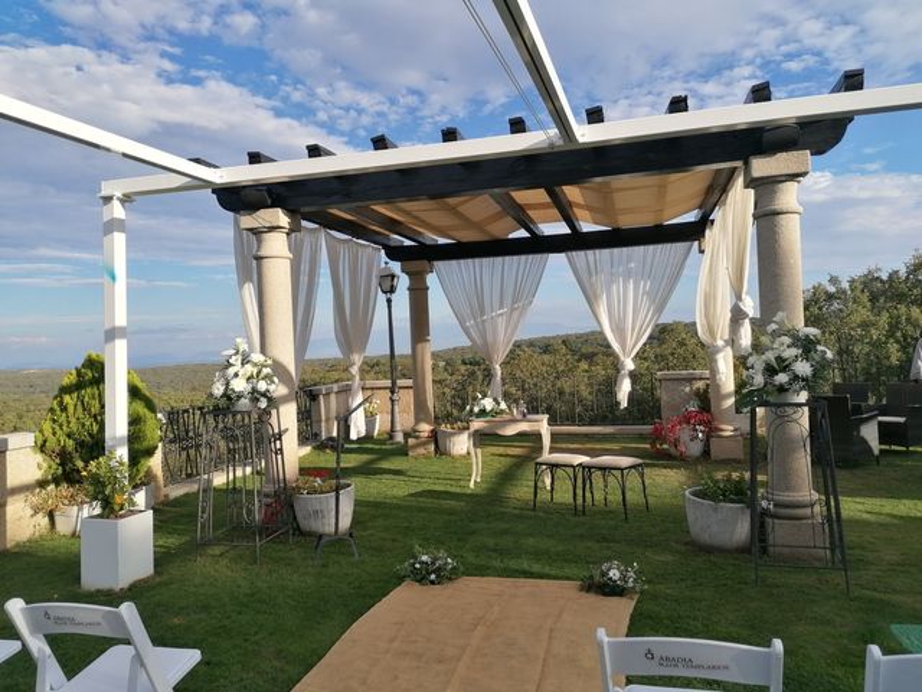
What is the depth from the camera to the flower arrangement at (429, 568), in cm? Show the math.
Edges: (398, 567), (460, 573)
True size parallel to the image plane ≈ 39.1 cm
Apparent size = sqrt((460 - 398)^2 + (573 - 567)^2) = 62 px
Focal length ≈ 630 px
Depth = focal length * true size / apparent size = 630 * 39.1 / 62 = 397.3 cm
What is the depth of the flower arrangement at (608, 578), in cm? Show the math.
Edges: (580, 580), (643, 579)
True size parallel to the image plane ≈ 36.6 cm
Apparent size = sqrt((643 - 580)^2 + (580 - 579)^2) = 63 px
Depth = focal length * true size / apparent size = 630 * 36.6 / 63 = 366.0 cm
